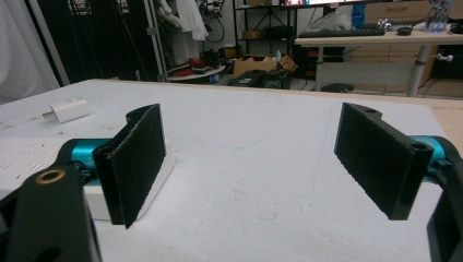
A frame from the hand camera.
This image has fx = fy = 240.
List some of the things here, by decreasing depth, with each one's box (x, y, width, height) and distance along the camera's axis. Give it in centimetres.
cardboard box: [242, 29, 23, 10]; 308.0 cm
black metal shelf: [233, 0, 64, 55]; 294.2 cm
white cloth: [176, 0, 33, 40]; 263.4 cm
cardboard box: [233, 55, 64, 24]; 255.8 cm
white cloth: [0, 0, 59, 104]; 155.3 cm
white desk: [295, 31, 168, 66]; 153.0 cm
clear plastic bag: [304, 9, 48, 23]; 149.7 cm
black keyboard: [298, 28, 87, 10]; 125.7 cm
black computer mouse: [396, 27, 17, 9]; 117.0 cm
clear plastic bottle: [426, 0, 26, 33]; 112.6 cm
white charger adapter: [43, 97, 48, 26]; 40.5 cm
white power strip: [0, 138, 175, 83]; 23.8 cm
white desk: [0, 81, 463, 181]; 23.1 cm

